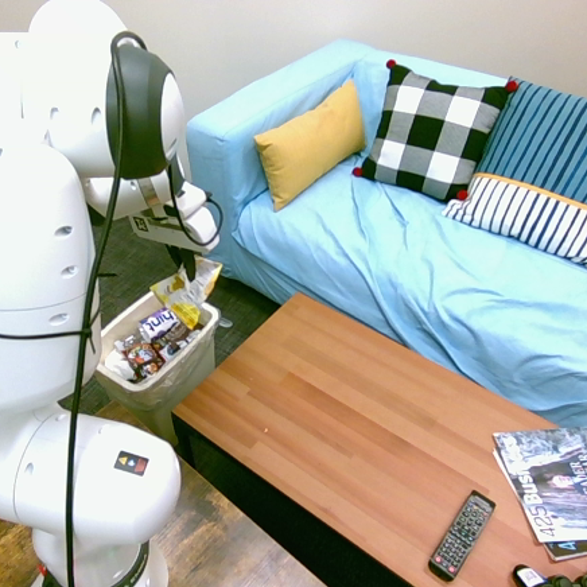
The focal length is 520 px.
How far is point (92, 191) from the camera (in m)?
0.737
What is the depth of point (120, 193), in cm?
77.7
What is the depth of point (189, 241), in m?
0.946
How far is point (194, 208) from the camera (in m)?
0.889
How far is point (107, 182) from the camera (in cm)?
77.1
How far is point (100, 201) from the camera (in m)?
0.772
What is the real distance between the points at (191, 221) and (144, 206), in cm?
10.8
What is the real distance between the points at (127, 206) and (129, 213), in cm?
1.8
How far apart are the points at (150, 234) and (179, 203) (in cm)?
14.9
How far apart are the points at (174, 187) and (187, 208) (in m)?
0.090
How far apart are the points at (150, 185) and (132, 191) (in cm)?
2.8
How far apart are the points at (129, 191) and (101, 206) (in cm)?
4.8
